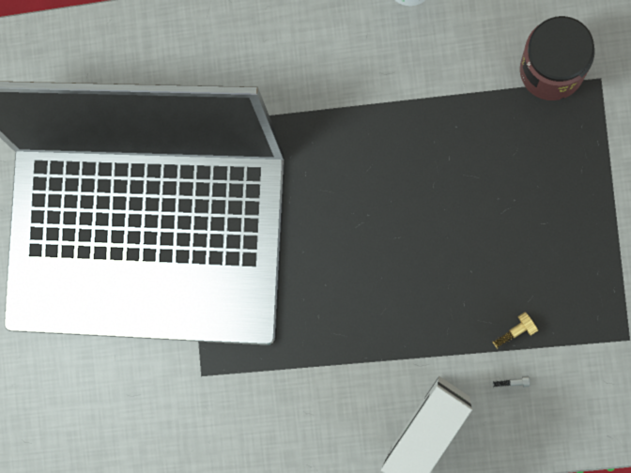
the bolt at pixel <514, 382>–the box at pixel <429, 430> distance (m) = 0.19
distance from camera to the laptop at pixel <139, 208> (m) = 1.29
estimated depth of the surface at <191, 321> (m) = 1.28
